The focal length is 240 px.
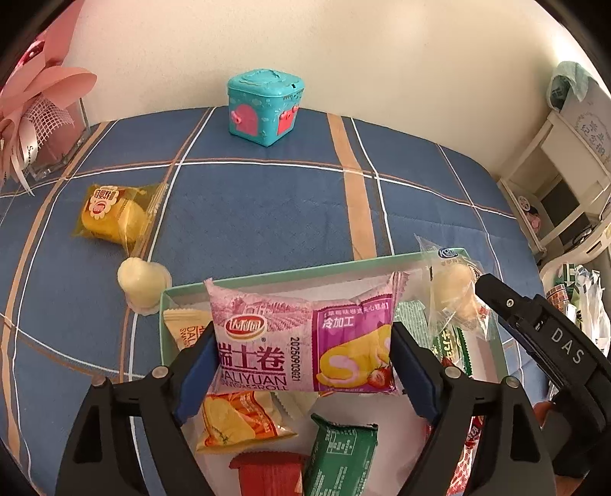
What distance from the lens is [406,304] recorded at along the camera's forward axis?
152 mm

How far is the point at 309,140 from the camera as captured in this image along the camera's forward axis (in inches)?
11.07

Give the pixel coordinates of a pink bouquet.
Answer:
(34, 115)

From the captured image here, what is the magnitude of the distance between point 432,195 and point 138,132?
1.437 feet

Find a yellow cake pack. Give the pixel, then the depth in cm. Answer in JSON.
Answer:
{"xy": [115, 218], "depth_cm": 14.1}

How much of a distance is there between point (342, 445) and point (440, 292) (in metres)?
0.130

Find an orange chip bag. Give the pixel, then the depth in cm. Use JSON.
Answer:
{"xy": [237, 420], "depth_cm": 10.3}

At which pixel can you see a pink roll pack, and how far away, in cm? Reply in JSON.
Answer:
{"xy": [304, 340], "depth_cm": 8.3}

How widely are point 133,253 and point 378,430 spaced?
0.798ft

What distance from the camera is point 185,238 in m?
0.185

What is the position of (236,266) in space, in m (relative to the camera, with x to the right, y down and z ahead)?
(-0.055, 0.004, 0.183)

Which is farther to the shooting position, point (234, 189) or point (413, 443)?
point (234, 189)

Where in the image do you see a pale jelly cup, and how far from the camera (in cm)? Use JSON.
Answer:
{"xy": [141, 282], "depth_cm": 13.6}

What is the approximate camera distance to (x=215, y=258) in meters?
0.182

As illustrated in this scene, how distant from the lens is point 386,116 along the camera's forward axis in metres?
0.338

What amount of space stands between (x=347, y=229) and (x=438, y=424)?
19.2cm

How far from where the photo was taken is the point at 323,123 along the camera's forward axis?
0.314 metres

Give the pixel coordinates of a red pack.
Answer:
[267,473]

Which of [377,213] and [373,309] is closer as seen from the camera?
[373,309]

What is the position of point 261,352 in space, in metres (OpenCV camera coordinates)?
(-0.016, 0.034, 0.084)

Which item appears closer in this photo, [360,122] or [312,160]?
[312,160]

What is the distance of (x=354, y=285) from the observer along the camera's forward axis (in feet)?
0.624

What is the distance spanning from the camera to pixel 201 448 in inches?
3.81
